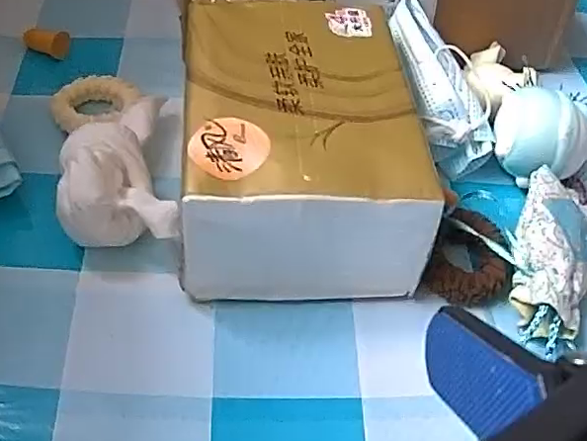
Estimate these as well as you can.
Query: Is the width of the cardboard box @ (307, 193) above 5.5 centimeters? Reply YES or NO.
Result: YES
